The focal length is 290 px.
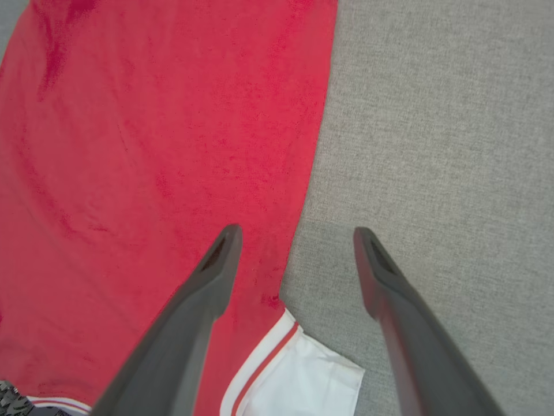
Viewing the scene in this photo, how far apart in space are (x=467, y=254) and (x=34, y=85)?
361 millimetres

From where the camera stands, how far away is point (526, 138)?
0.17 meters

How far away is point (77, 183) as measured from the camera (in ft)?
0.74

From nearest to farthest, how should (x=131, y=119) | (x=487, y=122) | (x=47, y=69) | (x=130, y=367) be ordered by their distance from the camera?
(x=130, y=367) < (x=487, y=122) < (x=131, y=119) < (x=47, y=69)

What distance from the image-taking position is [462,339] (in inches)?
6.54

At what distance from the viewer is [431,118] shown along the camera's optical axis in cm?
17.7

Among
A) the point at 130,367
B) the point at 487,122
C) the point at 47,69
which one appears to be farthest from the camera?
the point at 47,69

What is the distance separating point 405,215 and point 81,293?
0.811ft

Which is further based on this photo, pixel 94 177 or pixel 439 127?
pixel 94 177

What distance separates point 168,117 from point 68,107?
9.5cm

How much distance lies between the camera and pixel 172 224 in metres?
0.21

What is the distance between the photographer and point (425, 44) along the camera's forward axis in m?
0.18

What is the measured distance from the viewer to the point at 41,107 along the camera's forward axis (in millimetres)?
239

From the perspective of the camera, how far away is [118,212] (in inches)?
8.56

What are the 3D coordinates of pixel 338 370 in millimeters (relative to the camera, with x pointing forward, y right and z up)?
(179, 39, -104)

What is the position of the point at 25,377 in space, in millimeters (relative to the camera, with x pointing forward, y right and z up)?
(238, -216, -145)

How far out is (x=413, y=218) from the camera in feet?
0.57

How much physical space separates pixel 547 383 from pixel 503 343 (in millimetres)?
36

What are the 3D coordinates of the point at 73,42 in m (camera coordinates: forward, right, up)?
(0.237, -0.173, 0.141)

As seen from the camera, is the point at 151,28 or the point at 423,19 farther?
the point at 151,28

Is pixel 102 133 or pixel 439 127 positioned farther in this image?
pixel 102 133

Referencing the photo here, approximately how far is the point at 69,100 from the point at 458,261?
0.31 m

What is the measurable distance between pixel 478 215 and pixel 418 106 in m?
0.08
